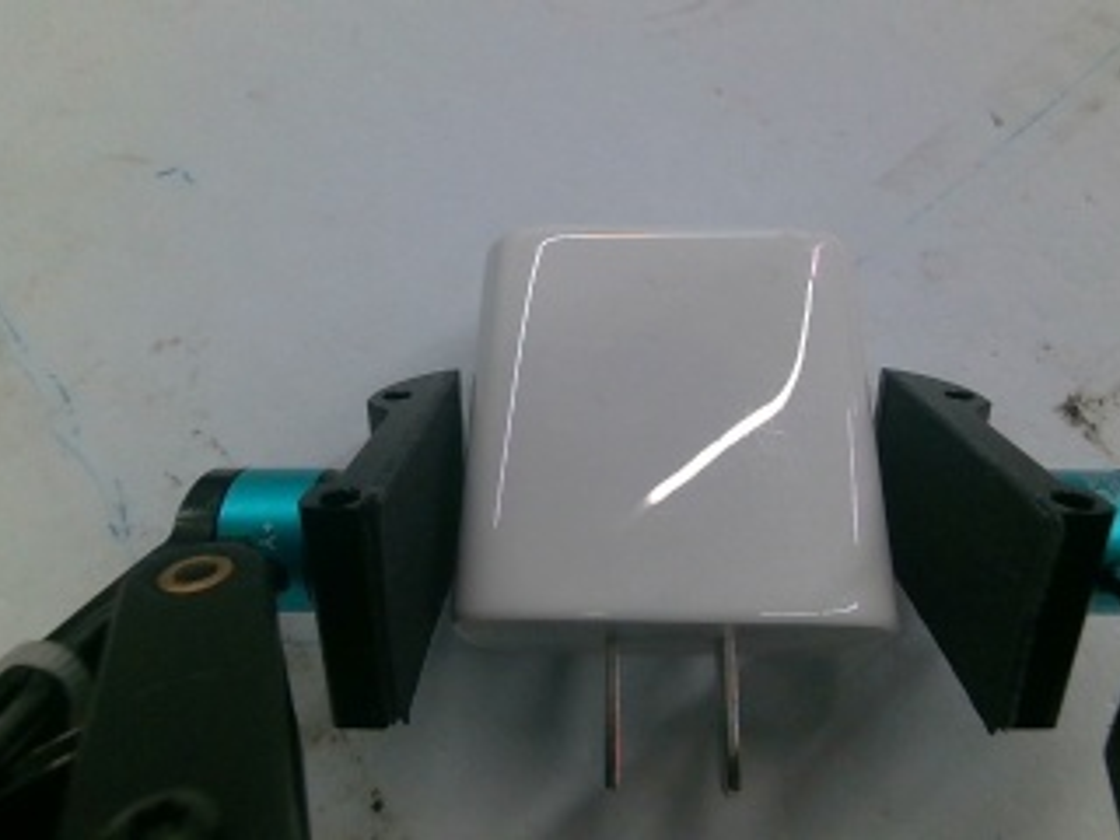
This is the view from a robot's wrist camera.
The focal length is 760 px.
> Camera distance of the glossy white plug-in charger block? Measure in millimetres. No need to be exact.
about 74 mm
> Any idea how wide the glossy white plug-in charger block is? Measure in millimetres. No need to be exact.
about 41 mm
